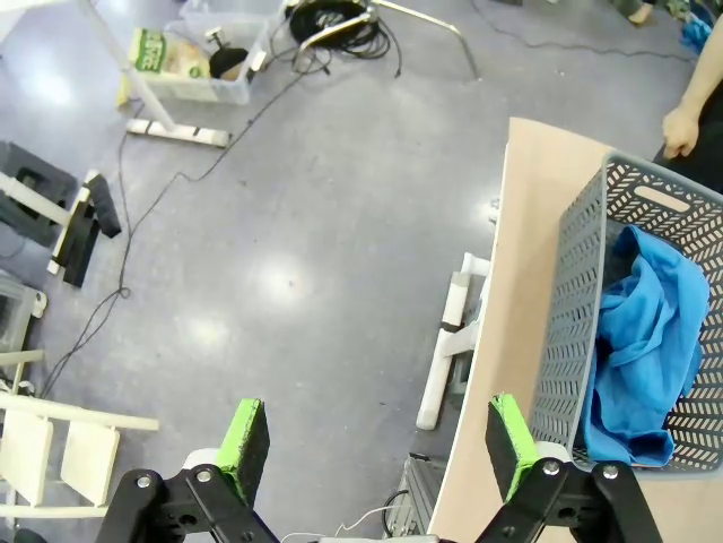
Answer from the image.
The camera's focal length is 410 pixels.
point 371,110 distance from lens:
1.47m
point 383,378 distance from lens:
1.26m
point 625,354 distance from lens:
0.30m
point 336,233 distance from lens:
1.36m
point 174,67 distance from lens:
1.45m
